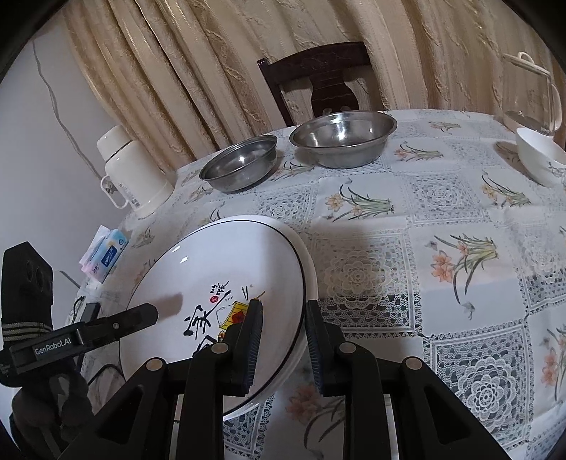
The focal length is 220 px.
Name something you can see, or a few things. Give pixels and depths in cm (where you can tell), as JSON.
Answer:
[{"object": "floral lace tablecloth", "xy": [444, 219]}, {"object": "plain white plate", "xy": [311, 264]}, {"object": "white bowl", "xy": [537, 158]}, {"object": "cream thermos jug", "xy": [133, 172], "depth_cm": 42.5}, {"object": "glass pitcher", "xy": [530, 97]}, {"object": "blue tissue box", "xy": [111, 251], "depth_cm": 38.4}]

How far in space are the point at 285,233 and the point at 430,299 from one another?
125mm

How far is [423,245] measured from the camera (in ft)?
0.556

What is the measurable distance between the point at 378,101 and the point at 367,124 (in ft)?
1.510

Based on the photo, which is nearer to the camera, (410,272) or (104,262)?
(410,272)

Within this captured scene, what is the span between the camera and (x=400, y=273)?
160 mm

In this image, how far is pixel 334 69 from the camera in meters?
0.560

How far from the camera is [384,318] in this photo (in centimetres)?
14.0

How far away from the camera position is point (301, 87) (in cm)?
67.5

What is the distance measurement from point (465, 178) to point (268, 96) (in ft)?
2.311

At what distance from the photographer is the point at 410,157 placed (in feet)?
0.895

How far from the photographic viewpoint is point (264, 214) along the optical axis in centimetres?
28.9

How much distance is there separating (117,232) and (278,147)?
0.409 m

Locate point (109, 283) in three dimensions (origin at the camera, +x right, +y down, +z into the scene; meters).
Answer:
(-0.354, 0.099, 0.336)

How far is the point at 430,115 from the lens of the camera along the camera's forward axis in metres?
0.355

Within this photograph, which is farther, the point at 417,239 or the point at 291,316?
the point at 417,239

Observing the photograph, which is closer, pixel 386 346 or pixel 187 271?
pixel 386 346

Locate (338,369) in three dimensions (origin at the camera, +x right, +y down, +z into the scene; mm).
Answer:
(20, 51, 67)
